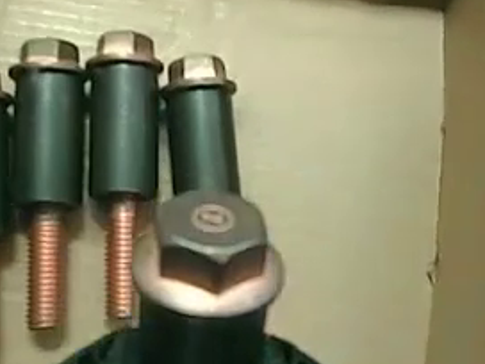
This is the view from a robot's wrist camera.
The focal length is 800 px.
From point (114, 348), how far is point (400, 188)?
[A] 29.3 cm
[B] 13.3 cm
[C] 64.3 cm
B
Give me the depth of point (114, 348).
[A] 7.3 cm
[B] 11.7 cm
B
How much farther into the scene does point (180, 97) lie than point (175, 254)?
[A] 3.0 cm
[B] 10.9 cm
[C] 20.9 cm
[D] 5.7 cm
B
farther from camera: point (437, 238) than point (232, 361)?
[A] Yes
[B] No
A
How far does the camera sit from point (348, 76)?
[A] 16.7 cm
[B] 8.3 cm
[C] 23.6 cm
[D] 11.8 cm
C
